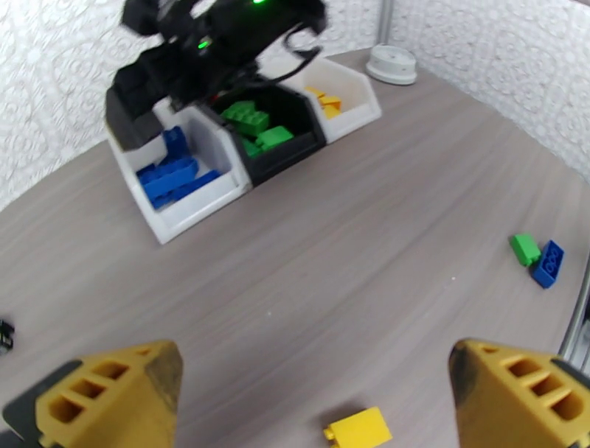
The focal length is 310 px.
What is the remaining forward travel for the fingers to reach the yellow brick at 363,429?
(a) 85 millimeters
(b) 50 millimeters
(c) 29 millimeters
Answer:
(c)
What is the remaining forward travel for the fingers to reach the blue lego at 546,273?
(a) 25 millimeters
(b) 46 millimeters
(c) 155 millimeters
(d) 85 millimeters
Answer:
(c)
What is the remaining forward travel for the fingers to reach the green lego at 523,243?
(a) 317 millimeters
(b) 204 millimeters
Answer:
(b)
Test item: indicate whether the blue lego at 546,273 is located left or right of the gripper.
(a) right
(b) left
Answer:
(a)
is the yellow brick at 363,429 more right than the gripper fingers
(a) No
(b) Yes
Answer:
(b)
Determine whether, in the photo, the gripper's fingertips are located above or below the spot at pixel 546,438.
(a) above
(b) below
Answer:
(a)
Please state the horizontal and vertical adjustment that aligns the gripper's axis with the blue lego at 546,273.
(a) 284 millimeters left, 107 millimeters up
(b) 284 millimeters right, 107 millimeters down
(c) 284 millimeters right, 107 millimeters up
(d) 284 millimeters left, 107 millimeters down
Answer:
(b)
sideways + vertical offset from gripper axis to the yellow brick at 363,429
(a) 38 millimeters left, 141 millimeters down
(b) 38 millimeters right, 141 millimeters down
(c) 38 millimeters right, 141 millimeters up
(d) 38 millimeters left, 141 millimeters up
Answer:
(b)
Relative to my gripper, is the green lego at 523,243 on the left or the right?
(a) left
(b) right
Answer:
(b)
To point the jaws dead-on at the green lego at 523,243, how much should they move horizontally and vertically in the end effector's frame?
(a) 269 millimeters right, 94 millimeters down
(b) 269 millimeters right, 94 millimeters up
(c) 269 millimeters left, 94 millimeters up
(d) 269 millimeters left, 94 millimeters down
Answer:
(a)
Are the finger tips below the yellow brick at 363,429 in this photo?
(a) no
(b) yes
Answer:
(a)
